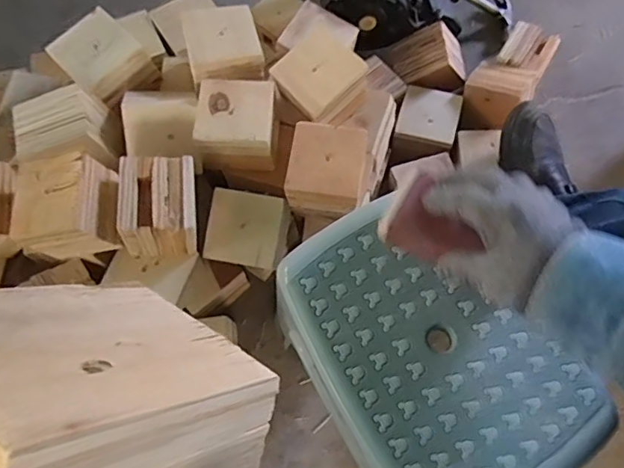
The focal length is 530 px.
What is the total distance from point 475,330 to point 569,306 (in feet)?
0.445

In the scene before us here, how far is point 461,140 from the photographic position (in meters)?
0.837

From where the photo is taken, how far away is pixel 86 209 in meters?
0.612

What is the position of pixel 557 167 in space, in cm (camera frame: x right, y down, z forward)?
(35.1, -9.6, 74.8)

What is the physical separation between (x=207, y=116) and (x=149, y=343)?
20.94 inches

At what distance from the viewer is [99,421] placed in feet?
0.447

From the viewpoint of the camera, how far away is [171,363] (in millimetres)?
175

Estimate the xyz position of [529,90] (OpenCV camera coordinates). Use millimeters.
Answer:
(337, -222, 809)

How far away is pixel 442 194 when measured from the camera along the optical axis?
0.451 metres

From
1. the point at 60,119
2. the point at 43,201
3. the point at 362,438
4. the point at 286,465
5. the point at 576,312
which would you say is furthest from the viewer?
the point at 286,465

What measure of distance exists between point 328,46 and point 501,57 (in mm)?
341

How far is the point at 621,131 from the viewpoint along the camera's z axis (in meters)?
0.907

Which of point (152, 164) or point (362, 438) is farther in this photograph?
point (152, 164)

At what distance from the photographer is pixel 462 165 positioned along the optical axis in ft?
2.702

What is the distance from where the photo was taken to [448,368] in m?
0.486

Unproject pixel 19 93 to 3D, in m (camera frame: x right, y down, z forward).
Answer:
(-0.432, -0.207, 0.807)

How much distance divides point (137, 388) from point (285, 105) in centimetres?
64.8

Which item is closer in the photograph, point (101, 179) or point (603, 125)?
point (101, 179)

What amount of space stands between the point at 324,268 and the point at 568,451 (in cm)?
27.1

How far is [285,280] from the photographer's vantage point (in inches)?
20.96

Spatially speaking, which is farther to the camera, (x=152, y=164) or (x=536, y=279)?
(x=152, y=164)

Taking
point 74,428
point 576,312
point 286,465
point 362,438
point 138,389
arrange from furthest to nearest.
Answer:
point 286,465 → point 362,438 → point 576,312 → point 138,389 → point 74,428
